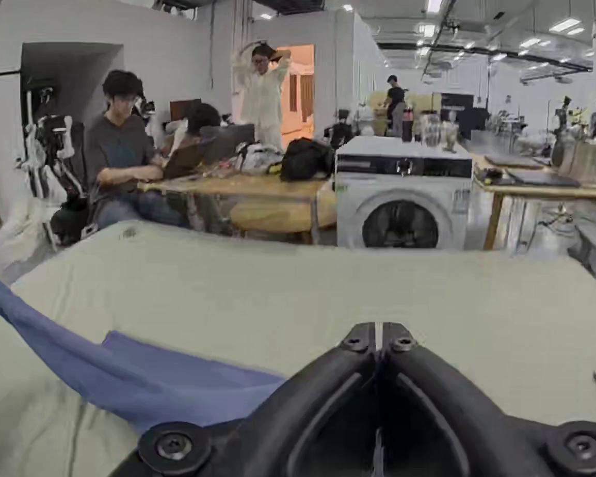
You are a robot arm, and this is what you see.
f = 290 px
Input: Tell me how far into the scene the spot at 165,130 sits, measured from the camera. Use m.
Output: 4.48 m.
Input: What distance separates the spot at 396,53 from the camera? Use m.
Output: 6.37 m.
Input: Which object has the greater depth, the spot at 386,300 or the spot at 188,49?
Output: The spot at 188,49.
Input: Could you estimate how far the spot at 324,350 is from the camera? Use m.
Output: 0.59 m.
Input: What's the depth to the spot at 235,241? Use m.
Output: 1.13 m.
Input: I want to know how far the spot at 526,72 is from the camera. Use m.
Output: 4.96 m.
